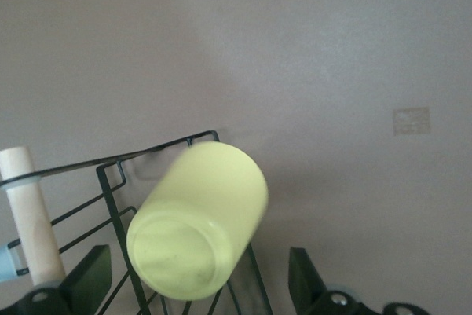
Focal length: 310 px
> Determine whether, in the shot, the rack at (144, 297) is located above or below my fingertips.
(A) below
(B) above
(A) below
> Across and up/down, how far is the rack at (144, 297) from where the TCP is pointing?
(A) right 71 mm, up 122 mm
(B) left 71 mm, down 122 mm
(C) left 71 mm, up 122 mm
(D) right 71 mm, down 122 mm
(B) left 71 mm, down 122 mm
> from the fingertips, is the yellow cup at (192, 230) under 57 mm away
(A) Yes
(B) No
(A) Yes
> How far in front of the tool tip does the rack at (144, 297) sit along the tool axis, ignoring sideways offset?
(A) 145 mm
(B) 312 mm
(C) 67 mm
(A) 145 mm
